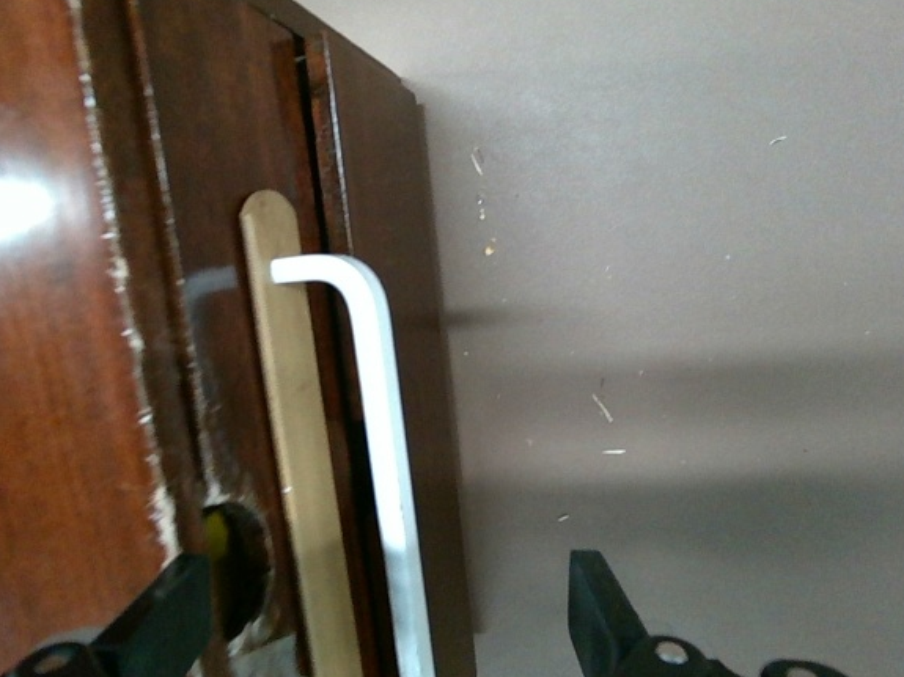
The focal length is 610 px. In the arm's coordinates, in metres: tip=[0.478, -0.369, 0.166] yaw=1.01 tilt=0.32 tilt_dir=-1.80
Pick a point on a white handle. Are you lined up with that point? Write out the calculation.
White handle: pixel (393, 500)
Spot straight below the gripper: (409, 536)
Offset right in the picture: about -0.004 m
Offset up in the picture: about 0.010 m
Picture right, in the arm's axes = (cos(yaw), sin(yaw)) = (cos(1.01), sin(1.01)) = (0.532, 0.847)
Picture up, in the arm's axes = (-sin(yaw), cos(yaw)) = (-0.847, 0.532)
Move = offset right * picture right + offset up * picture up = -0.004 * (0.532, 0.847) + 0.010 * (-0.847, 0.532) = (-0.011, 0.002) m
Goal = tip + move = (0.478, -0.369) + (-0.011, 0.002) = (0.467, -0.367) m
Length of the move = sqrt((-0.011)^2 + 0.002^2) = 0.011 m
Lined up (within 0.02 m)? 0.011 < 0.02, so yes
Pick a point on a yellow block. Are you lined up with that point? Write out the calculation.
Yellow block: pixel (214, 537)
Spot straight below the gripper: (409, 536)
Offset right in the picture: about -0.038 m
Offset up in the picture: about 0.014 m
Picture right, in the arm's axes = (cos(yaw), sin(yaw)) = (cos(1.01), sin(1.01)) = (0.532, 0.847)
Picture up, in the arm's axes = (-sin(yaw), cos(yaw)) = (-0.847, 0.532)
Move = offset right * picture right + offset up * picture up = -0.038 * (0.532, 0.847) + 0.014 * (-0.847, 0.532) = (-0.032, -0.025) m
Goal = tip + move = (0.478, -0.369) + (-0.032, -0.025) = (0.446, -0.394) m
Length of the move = sqrt((-0.032)^2 + (-0.025)^2) = 0.041 m
Lined up (within 0.02 m)? 0.041 >= 0.02, so no
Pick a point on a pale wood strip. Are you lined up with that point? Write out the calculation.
Pale wood strip: pixel (291, 470)
Spot straight below the gripper: (409, 536)
Offset right in the picture: about -0.033 m
Offset up in the picture: about 0.019 m
Picture right, in the arm's axes = (cos(yaw), sin(yaw)) = (cos(1.01), sin(1.01)) = (0.532, 0.847)
Picture up, in the arm's axes = (-sin(yaw), cos(yaw)) = (-0.847, 0.532)
Move = offset right * picture right + offset up * picture up = -0.033 * (0.532, 0.847) + 0.019 * (-0.847, 0.532) = (-0.034, -0.018) m
Goal = tip + move = (0.478, -0.369) + (-0.034, -0.018) = (0.444, -0.387) m
Length of the move = sqrt((-0.034)^2 + (-0.018)^2) = 0.038 m
Lined up (within 0.02 m)? 0.038 >= 0.02, so no
